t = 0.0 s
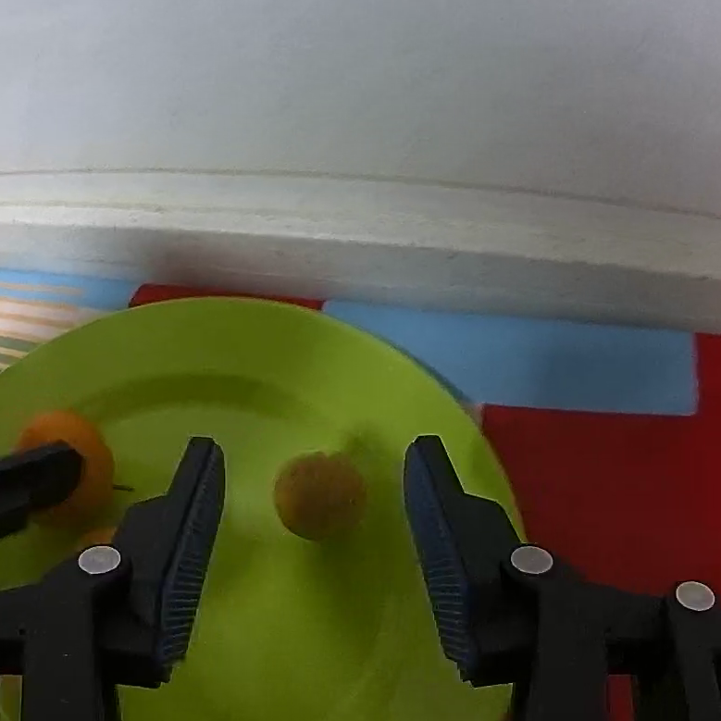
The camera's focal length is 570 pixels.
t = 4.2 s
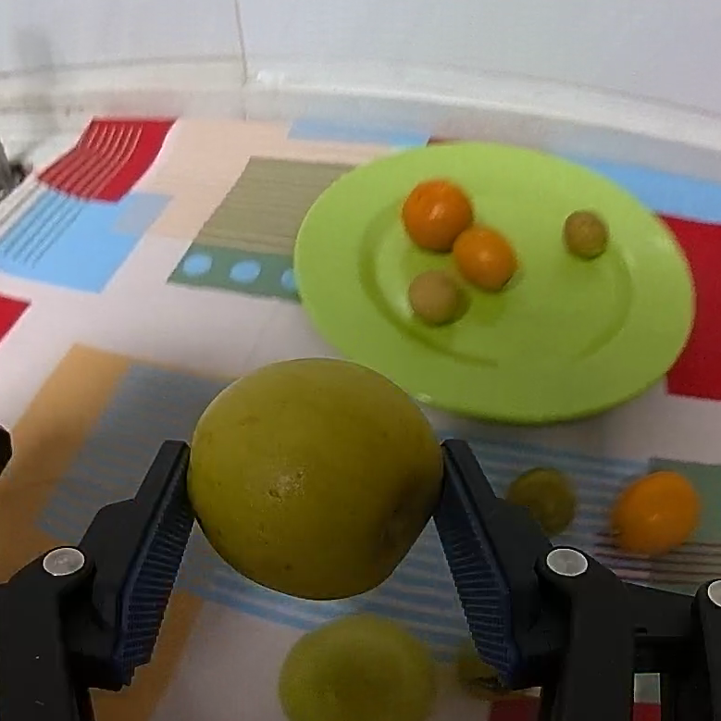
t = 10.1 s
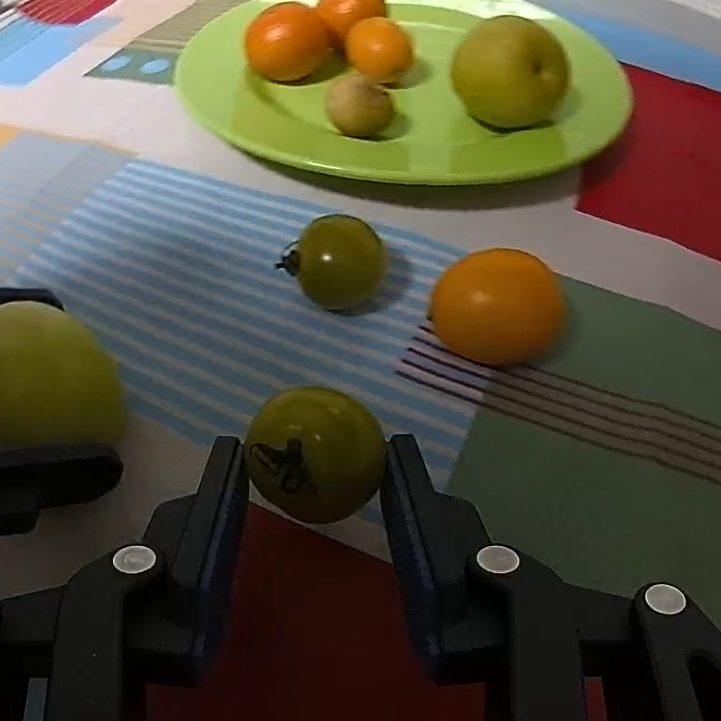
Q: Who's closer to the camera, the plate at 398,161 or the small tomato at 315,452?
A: The small tomato.
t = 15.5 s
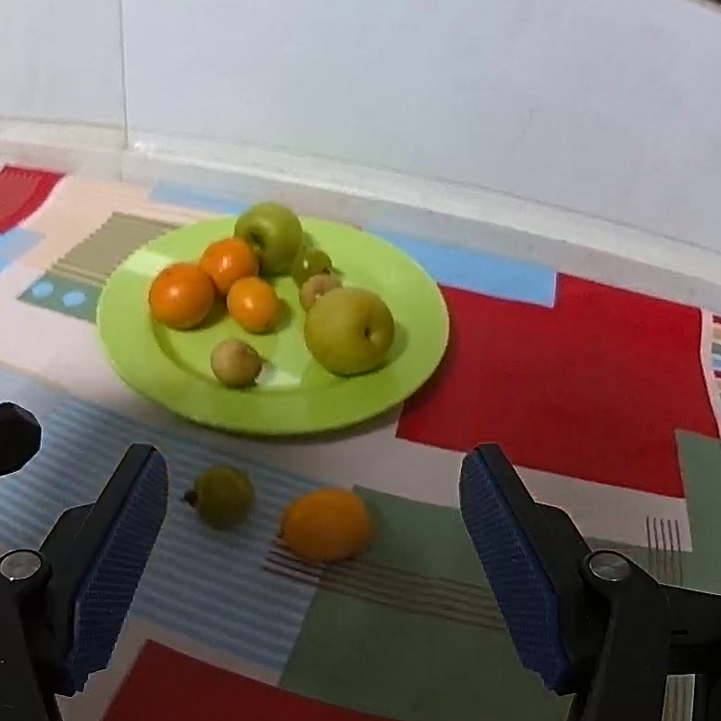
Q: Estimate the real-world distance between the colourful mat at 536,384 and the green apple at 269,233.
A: 19.9cm.
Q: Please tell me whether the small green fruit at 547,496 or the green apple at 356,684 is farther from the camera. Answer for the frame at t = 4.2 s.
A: The small green fruit.
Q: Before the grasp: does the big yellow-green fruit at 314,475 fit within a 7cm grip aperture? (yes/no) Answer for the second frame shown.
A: Yes.
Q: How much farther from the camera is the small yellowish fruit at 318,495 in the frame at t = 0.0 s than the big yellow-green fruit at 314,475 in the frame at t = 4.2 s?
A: 6.8cm.
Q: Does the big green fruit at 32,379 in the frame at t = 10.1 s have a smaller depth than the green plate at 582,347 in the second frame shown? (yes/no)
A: Yes.
